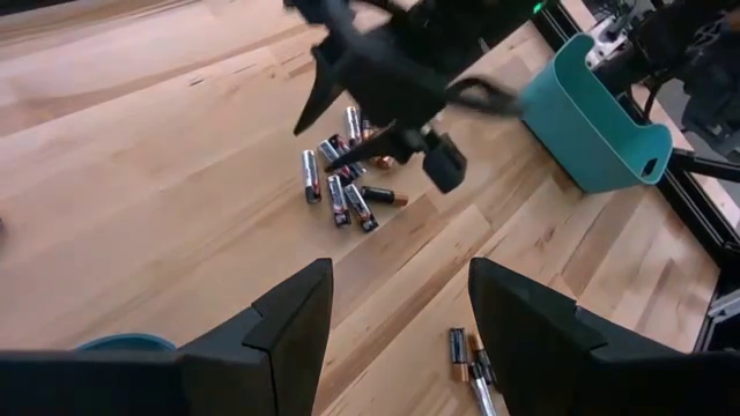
Prompt: How far must I translate sideways so my jaws align with the silver-and-black battery located at (312, 185)?
Response: left 6.6 cm

Prompt: Along the tool's pointing axis, how far past the tip is the silver-and-black battery located at (312, 185)?
Response: 23.9 cm

